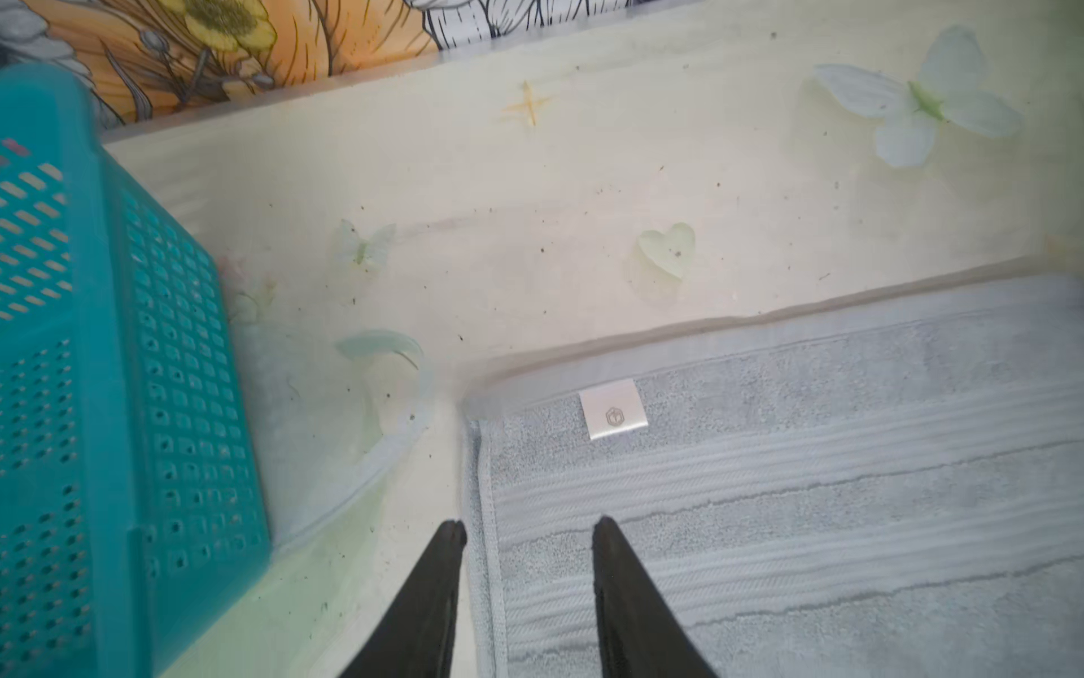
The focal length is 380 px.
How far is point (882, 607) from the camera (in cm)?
17.9
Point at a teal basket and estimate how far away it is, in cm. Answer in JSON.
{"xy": [133, 521], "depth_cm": 11.7}
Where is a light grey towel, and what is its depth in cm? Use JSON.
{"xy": [841, 495], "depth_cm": 19.1}
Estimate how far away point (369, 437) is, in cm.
21.9
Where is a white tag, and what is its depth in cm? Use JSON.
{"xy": [611, 403], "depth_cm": 21.2}
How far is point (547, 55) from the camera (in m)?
0.276
